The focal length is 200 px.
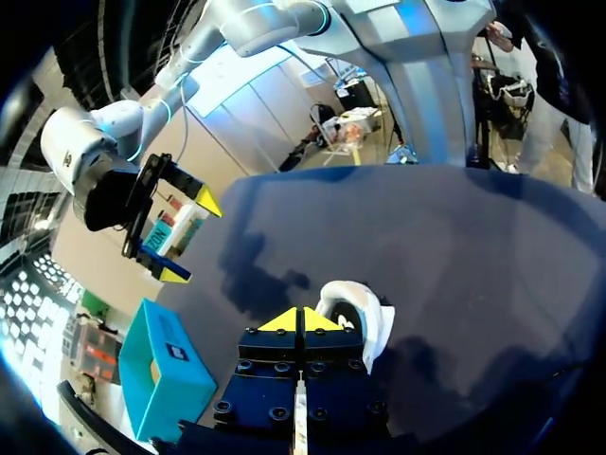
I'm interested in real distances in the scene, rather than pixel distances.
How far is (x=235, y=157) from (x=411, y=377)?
227.2 centimetres

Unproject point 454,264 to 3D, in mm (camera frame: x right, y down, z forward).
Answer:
(235, 50, 238)

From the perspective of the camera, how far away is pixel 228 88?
53.86 inches

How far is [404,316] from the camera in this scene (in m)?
0.244

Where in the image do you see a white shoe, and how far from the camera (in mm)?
[365, 311], 193 mm

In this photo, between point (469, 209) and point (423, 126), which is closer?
point (469, 209)

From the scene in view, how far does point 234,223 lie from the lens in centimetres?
69.1

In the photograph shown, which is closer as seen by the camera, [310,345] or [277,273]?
[310,345]

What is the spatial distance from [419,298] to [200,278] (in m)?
0.635

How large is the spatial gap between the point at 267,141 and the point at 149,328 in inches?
92.16

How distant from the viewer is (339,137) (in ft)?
7.157

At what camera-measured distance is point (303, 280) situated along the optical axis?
1.261ft

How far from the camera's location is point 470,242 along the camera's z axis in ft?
0.782

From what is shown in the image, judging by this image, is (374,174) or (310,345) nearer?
(310,345)

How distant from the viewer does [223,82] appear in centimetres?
131.9

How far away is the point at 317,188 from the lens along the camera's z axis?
1.781 ft

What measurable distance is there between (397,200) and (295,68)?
2979 mm

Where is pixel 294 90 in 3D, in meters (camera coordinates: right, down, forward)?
(-0.103, -1.953, 2.266)
